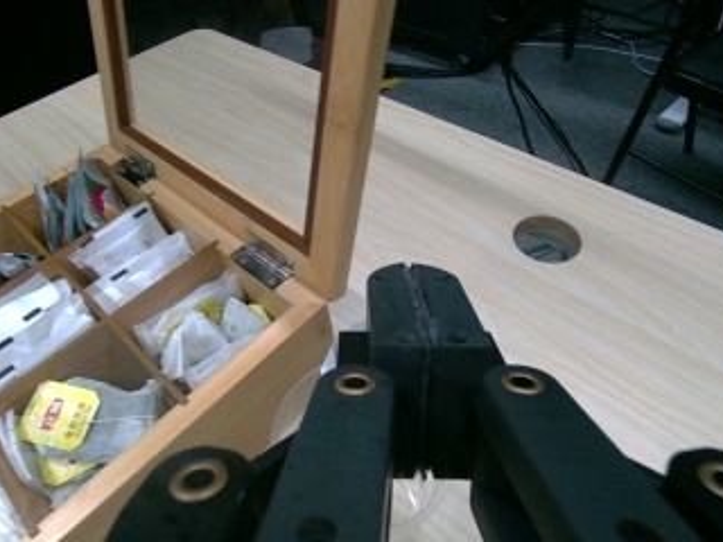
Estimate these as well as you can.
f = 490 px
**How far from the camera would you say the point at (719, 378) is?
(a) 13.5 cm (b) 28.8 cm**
b

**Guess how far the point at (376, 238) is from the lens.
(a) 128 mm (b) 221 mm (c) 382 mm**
c

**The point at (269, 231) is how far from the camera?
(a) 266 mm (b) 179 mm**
a

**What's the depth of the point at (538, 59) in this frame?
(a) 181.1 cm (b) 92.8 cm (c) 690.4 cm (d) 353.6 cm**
a

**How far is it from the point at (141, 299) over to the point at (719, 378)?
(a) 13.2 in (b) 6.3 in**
a

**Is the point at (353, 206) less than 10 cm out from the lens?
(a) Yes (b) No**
b

